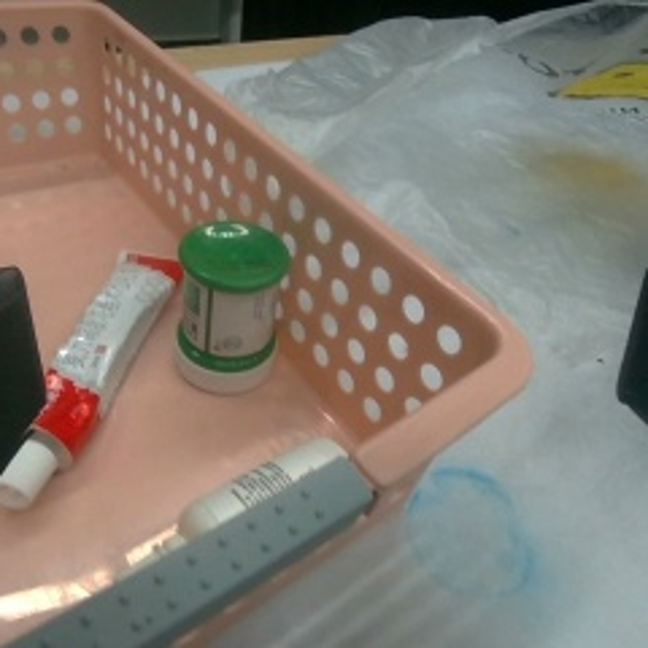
Of the pink perforated basket and the tube at 85,373, the camera is closer to the tube.
The green-lidded jar measures 33 mm across.
In the real scene, the green-lidded jar at 233,252 and the pink perforated basket at 41,166 are separated by 177 mm, point to point.
Taking its longest dimension, the green-lidded jar measures about 64 mm.
